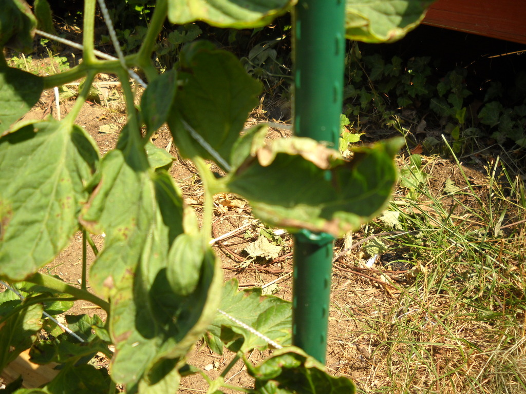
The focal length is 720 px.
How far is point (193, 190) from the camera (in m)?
0.87
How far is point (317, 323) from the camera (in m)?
0.32
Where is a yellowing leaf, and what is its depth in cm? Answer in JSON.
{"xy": [263, 249], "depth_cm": 77.0}
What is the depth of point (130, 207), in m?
0.28
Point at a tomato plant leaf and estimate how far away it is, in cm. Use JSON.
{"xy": [315, 184], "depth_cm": 24.6}
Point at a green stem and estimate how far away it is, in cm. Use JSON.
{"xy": [207, 198], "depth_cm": 27.0}
